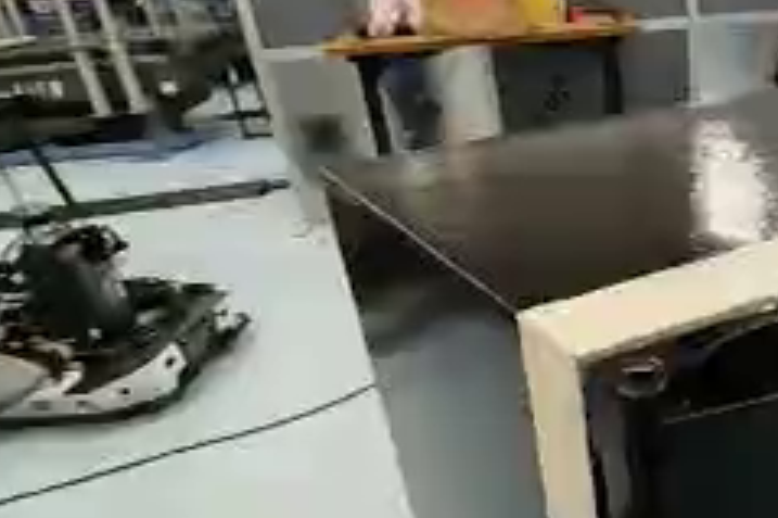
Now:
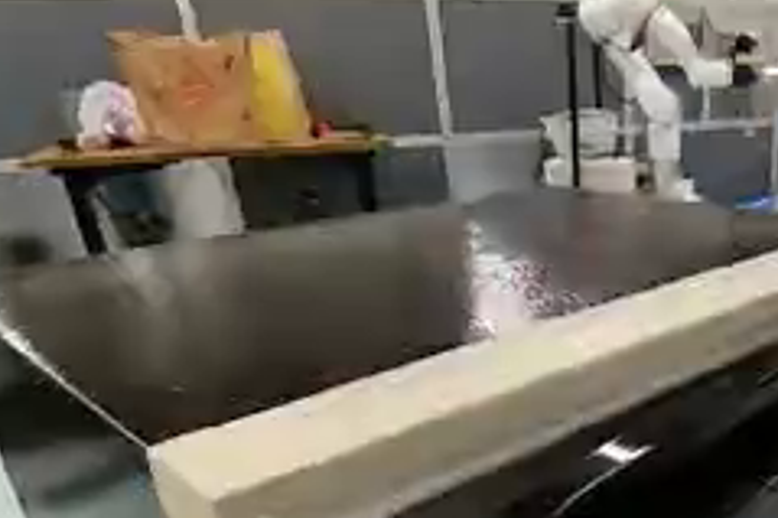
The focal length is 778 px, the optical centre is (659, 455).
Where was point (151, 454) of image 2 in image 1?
[521, 317]
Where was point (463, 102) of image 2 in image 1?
out of view
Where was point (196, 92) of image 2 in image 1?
out of view
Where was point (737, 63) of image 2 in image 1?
out of view
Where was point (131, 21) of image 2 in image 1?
out of view
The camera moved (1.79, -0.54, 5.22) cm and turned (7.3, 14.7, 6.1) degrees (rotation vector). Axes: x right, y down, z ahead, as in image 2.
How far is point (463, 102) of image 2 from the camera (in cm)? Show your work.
Same point in image 1: out of view, so can't triangulate
Depth by eye: about 309.8 cm
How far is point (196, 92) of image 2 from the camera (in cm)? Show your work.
Same point in image 1: out of view, so can't triangulate
Depth by eye: about 210.4 cm
